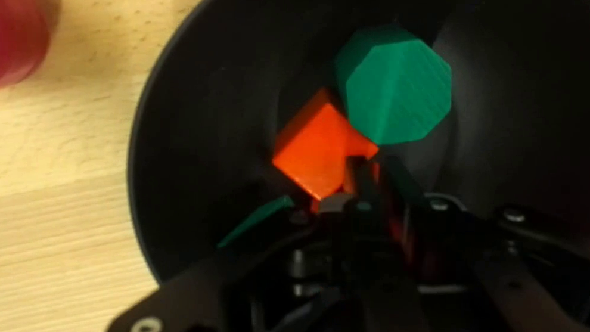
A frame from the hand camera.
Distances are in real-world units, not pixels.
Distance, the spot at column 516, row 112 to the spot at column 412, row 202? Straight line: 7.2 cm.
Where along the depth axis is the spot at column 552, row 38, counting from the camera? I'd say 14.0 cm.
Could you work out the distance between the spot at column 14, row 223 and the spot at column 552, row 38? About 24.6 cm.
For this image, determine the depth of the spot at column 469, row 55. 17.0 cm or so.
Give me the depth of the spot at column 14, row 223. It's 22.0 cm away.
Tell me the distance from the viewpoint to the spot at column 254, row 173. It's about 19.5 cm away.
